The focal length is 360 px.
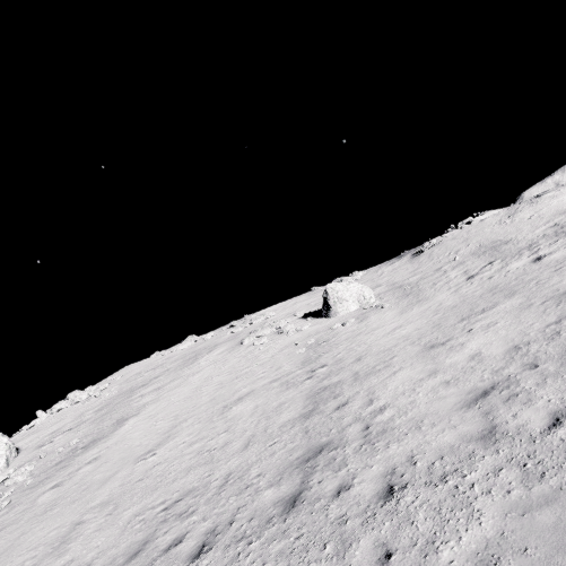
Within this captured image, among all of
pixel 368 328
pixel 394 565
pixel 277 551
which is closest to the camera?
pixel 394 565

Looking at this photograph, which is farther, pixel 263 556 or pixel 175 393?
pixel 175 393

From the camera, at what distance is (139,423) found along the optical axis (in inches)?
719

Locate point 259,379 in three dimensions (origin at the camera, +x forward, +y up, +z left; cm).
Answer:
(1759, -476, 122)

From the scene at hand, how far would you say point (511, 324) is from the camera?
11.7m

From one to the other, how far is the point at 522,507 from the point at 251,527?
4965 millimetres

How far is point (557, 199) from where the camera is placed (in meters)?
30.2

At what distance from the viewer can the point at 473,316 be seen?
13.9 m

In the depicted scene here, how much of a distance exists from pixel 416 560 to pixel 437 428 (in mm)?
3349

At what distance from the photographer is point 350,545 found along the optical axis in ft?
19.0

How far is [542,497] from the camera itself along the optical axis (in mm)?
5143

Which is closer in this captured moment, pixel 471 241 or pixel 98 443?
pixel 98 443

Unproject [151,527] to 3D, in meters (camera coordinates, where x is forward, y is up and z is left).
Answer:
(9.18, -6.40, 3.44)

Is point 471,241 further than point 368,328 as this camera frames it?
Yes

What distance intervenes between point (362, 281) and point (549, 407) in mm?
27583

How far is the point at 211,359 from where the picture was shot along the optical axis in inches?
980

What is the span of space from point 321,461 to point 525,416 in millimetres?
4395

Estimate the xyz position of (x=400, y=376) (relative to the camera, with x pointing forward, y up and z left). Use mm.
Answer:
(11596, -2994, -3650)

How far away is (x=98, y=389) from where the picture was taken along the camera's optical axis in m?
28.6

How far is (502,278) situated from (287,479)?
1403cm

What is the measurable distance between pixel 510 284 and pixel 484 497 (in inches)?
493

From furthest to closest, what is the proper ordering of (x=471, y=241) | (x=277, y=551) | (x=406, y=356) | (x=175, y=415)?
(x=471, y=241)
(x=175, y=415)
(x=406, y=356)
(x=277, y=551)

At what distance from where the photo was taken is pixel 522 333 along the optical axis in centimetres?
1070
